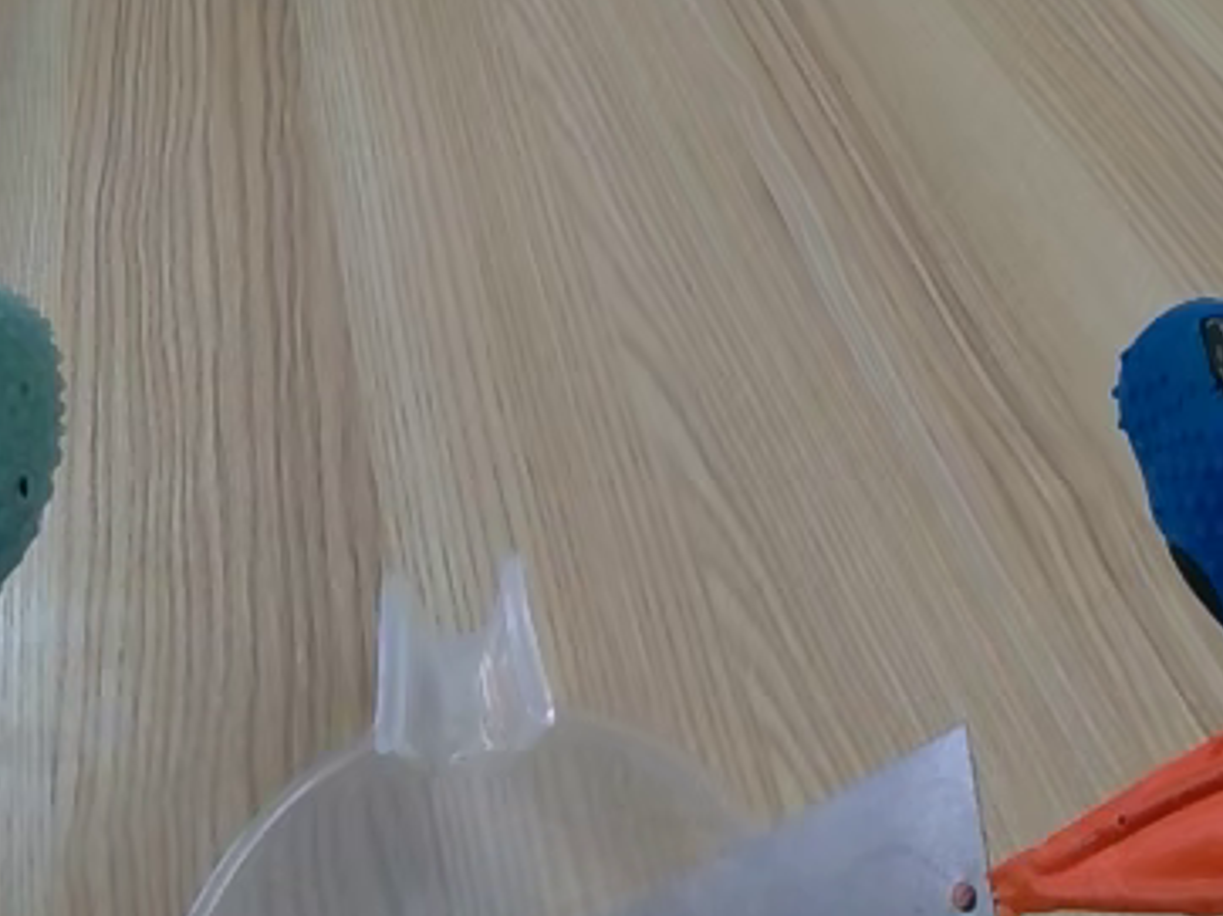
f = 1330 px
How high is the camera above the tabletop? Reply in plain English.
It's 11.6 inches up.
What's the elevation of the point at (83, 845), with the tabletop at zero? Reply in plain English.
It's 0.0 inches up.
